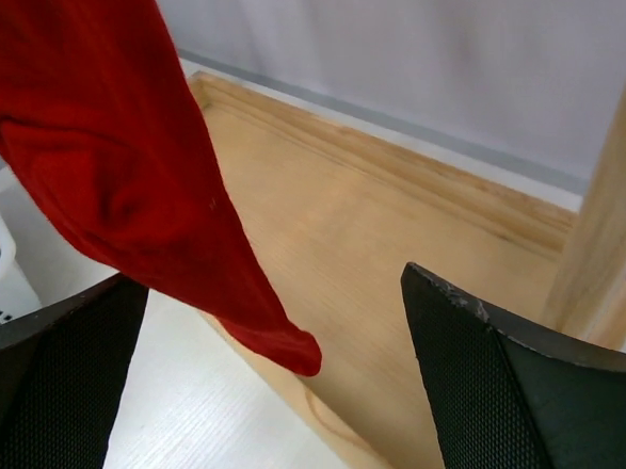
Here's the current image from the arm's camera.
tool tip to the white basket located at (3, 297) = 34.8 centimeters
